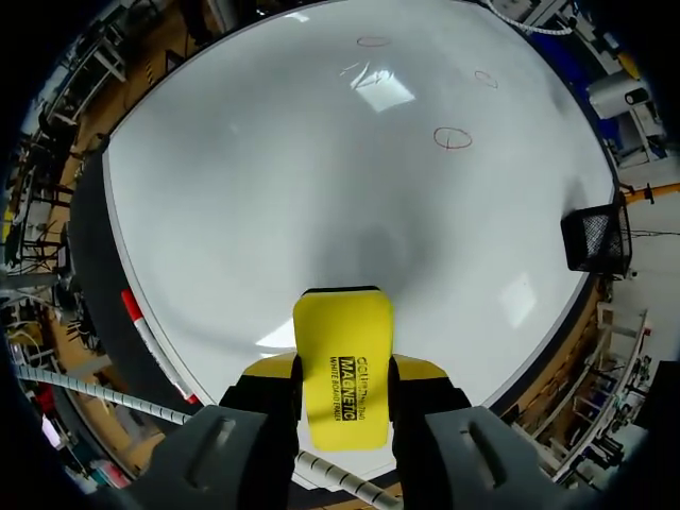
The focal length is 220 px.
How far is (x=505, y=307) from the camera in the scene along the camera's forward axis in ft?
0.586

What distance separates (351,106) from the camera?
16.9 centimetres

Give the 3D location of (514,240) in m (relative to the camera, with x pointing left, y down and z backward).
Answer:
(-0.171, -0.020, -0.179)

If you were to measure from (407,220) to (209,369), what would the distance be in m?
0.221

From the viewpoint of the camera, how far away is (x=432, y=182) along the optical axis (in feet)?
0.568

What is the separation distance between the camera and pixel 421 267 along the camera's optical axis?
173mm

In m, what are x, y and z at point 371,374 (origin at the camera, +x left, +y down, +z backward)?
(-0.012, 0.053, -0.094)

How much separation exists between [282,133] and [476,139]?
18.9cm

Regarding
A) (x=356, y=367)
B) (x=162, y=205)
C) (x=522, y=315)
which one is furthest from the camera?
(x=522, y=315)

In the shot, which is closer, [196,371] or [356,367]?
[356,367]

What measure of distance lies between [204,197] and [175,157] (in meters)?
0.067

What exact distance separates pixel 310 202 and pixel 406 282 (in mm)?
97

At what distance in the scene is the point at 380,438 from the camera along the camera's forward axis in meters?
0.094

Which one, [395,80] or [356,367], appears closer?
[356,367]

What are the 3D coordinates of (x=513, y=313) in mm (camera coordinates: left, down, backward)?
(-175, 56, -180)

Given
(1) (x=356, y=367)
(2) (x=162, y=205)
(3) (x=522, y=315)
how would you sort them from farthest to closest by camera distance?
(3) (x=522, y=315) → (2) (x=162, y=205) → (1) (x=356, y=367)

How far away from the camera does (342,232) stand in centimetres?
16.9

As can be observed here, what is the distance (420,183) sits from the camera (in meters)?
0.172

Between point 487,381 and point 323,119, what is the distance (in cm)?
30.7

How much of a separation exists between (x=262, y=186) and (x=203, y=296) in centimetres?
10.7

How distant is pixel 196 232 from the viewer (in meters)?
0.162

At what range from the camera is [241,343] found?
0.541 ft
